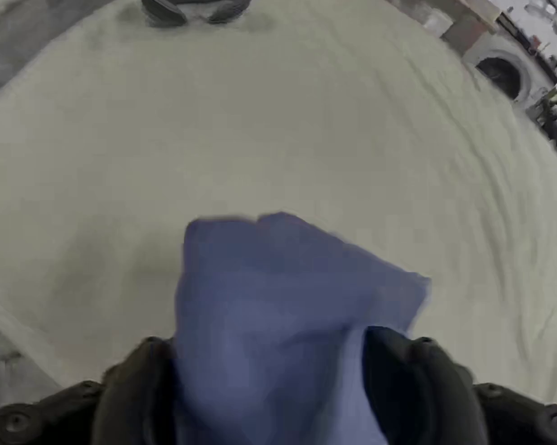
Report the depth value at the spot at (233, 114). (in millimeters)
274 millimeters

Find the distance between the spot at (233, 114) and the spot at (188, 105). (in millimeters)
53 millimeters

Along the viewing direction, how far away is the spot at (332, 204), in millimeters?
275 millimeters

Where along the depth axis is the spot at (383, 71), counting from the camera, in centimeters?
40.1 centimeters

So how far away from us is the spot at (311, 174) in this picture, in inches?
11.0 inches

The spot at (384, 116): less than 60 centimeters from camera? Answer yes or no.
yes

